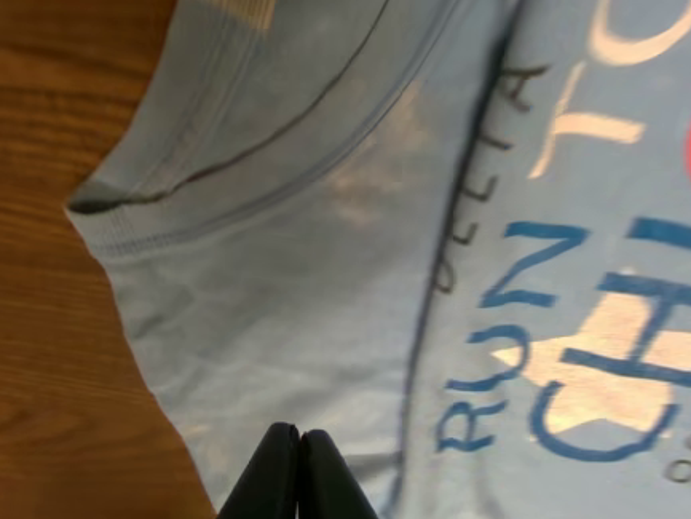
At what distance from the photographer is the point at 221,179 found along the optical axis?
0.164 meters

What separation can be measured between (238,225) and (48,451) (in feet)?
0.553

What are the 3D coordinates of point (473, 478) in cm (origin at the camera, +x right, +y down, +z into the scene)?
(5.8, 10.0, 24.1)

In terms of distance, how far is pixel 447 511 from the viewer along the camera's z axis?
0.837 ft

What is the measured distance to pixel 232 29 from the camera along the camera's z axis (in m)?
0.140

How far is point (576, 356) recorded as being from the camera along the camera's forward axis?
20.2 cm

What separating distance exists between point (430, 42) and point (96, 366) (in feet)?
0.586

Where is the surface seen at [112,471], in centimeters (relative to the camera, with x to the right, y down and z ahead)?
(-11.8, 10.7, 25.0)

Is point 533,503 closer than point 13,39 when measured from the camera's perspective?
No

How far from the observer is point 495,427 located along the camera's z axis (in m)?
0.223

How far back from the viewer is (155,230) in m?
0.173

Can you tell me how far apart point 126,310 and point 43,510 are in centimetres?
16.5

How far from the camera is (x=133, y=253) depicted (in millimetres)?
178

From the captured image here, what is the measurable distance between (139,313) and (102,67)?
0.090 m

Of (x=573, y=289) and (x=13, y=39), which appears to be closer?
(x=13, y=39)

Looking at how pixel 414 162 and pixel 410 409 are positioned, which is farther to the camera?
pixel 410 409

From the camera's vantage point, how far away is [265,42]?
0.465 feet

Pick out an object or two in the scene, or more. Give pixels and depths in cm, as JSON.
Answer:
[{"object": "collar", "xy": [189, 170], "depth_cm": 16.1}]
